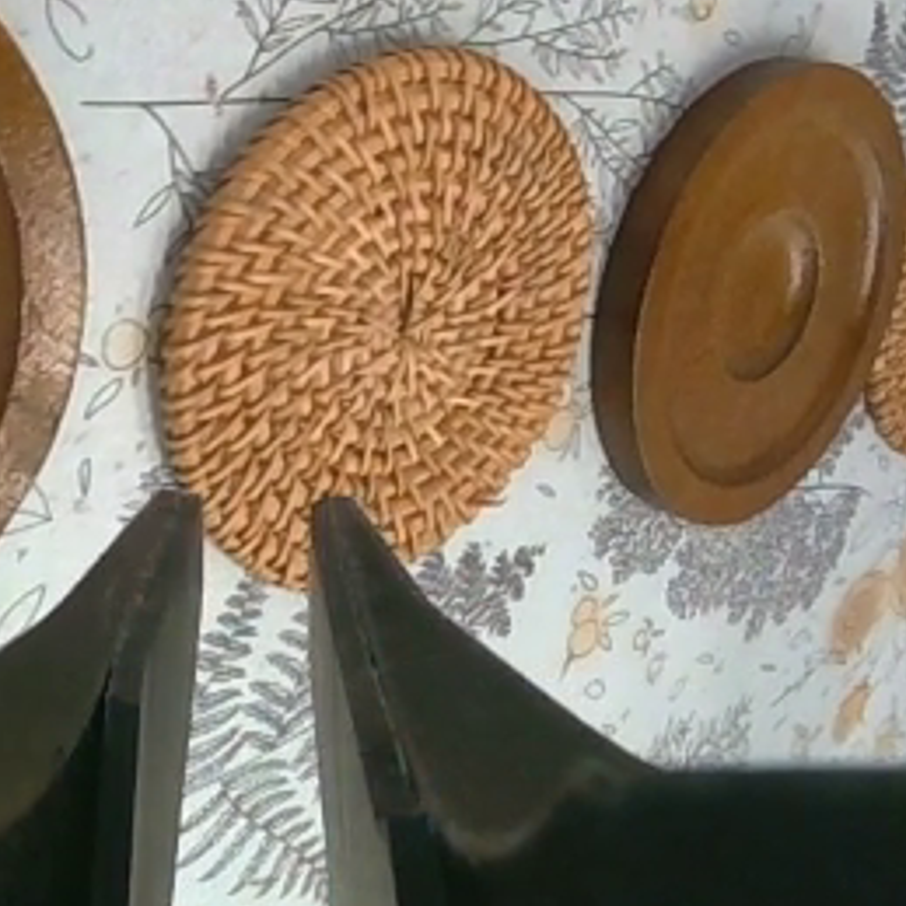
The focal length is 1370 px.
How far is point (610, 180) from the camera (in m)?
0.278
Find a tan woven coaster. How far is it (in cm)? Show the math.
Position in the image: (379, 302)
Edge pixels: (252, 567), (502, 66)
Size in the image = sqrt((502 - 252)^2 + (567 - 66)^2) = 560 px
Actual size: about 9.7 cm
Distance from the camera = focal length * actual size / size in the image = 1370 * 9.7 / 560 = 23.7 cm
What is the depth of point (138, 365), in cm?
21.4
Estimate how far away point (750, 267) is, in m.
0.310
